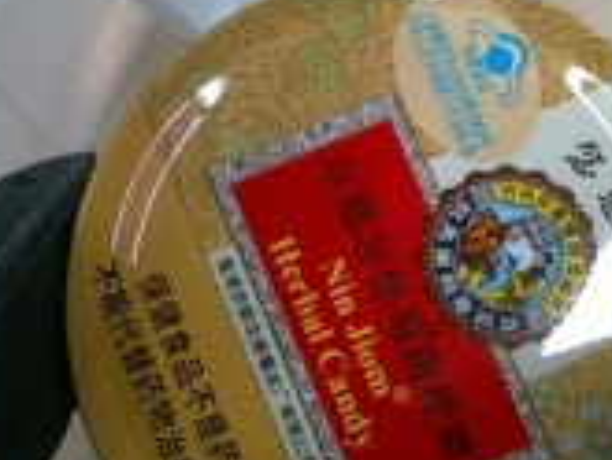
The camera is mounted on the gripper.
am i right that pixel 610,24 is further from camera than pixel 191,280
(Y/N)
Y.
what is distance between the round candy tin @ 406,280 and pixel 191,280
(in cm)
Approx. 2.1 cm.
How far does the round candy tin @ 406,280 lie from the point of view of this shot? (in cm)
Approx. 7.8 cm.
Q: distance between pixel 432,383 and pixel 424,76? (in cm)
Approx. 3.0 cm.
How much distance lies between pixel 610,24 and pixel 595,365, point to point? (in cm)
Approx. 17.4 cm.
What distance is pixel 432,383 from the camera at? (in cm)
Approx. 7.8 cm.
